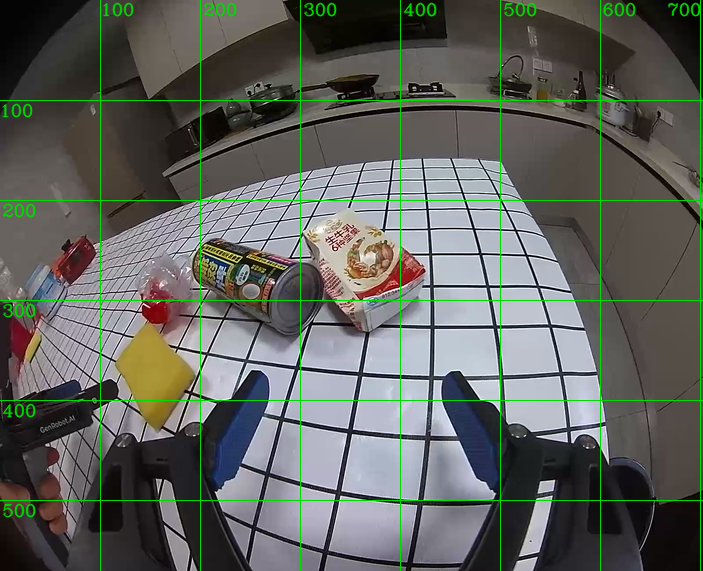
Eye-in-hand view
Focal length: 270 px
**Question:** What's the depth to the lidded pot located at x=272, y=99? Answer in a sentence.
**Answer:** That's 1.345 m.

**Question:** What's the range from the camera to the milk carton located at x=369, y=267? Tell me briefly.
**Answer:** 0.198 m from the camera.

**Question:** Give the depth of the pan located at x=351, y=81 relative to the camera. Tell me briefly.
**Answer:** Estimated at 1.194 m.

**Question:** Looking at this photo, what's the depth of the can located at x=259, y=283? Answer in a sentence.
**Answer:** It's roughly 0.176 m from the lens.

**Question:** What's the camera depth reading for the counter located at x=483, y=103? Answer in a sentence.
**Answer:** The camera is 0.991 m from the counter located at x=483, y=103.

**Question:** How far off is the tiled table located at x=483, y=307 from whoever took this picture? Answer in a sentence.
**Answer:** I'd estimate 0.184 m.

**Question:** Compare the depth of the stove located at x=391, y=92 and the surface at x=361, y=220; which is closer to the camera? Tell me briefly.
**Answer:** The surface at x=361, y=220.

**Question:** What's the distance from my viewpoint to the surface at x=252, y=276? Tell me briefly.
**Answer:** 0.181 m or so.

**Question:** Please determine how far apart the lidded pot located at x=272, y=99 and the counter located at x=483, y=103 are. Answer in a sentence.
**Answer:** I'd say 1.289 m.

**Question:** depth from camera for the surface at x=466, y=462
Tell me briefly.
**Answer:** Somewhere near 0.121 m.

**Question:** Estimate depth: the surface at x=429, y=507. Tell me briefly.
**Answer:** Close to 0.109 m.

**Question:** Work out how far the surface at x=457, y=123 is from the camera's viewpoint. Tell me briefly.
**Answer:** Depth: 1.109 m.

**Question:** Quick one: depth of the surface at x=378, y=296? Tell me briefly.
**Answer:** Roughly 0.171 m.

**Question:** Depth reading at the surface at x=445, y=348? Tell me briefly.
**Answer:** 0.170 m, roughly.

